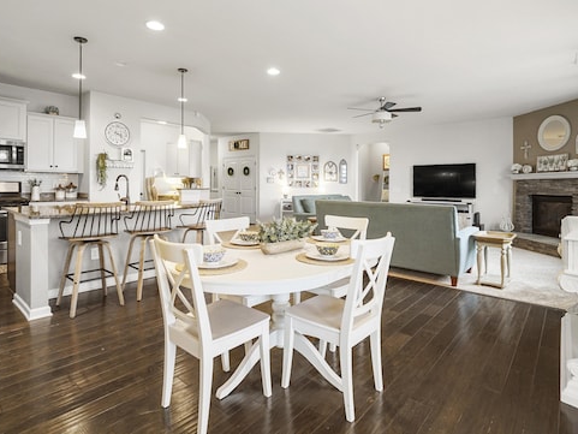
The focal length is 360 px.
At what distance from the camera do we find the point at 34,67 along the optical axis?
4.53 m

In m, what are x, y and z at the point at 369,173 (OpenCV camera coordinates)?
(2.50, -1.34, 11.09)

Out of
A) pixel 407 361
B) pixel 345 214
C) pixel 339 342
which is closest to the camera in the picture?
pixel 339 342

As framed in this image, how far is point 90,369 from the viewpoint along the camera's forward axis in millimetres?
2261

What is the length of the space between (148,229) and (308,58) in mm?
2755

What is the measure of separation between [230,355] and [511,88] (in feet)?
18.9

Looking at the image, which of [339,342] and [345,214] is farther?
[345,214]

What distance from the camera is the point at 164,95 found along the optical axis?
19.0 feet

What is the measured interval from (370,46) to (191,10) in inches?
75.3

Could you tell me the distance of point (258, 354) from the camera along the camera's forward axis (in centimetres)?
199

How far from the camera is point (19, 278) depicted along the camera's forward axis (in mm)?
3414

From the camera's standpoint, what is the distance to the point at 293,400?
195 cm

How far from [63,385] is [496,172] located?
8.58m

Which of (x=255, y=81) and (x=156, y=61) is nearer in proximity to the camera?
(x=156, y=61)

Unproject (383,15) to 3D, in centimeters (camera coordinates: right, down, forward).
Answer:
(85, -180, 319)

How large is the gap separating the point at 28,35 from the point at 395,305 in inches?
178

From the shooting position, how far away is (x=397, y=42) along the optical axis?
12.5 ft

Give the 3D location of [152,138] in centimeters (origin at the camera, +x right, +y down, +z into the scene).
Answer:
(-277, -158, 724)

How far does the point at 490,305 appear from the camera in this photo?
3.50 meters

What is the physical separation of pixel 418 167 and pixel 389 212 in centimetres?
501

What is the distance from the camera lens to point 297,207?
8.41 m

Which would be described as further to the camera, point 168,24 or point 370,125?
point 370,125

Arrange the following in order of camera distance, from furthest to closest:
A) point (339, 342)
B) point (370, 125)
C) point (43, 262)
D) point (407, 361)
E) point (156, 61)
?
point (370, 125), point (156, 61), point (43, 262), point (407, 361), point (339, 342)
